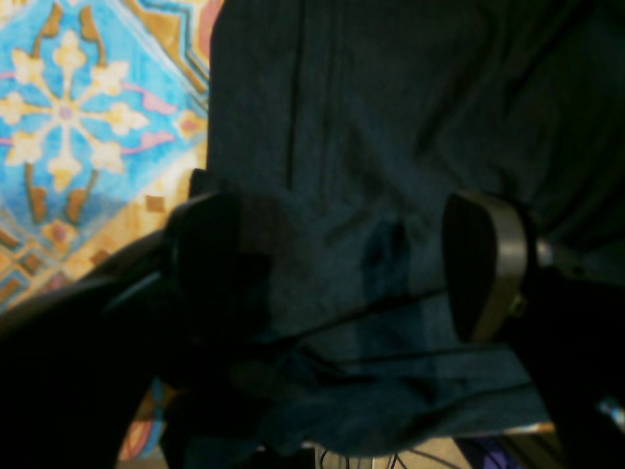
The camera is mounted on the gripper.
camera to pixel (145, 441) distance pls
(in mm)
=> Estimated at 161 mm.
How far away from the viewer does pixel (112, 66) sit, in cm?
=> The camera is 16.2 cm from pixel (112, 66).
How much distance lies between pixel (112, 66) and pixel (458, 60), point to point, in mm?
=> Around 156 mm, point to point.
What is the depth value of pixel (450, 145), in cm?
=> Approximately 16.6 cm.
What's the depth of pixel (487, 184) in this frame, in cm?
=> 16.7 cm.
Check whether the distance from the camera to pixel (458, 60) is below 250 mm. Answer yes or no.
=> Yes.
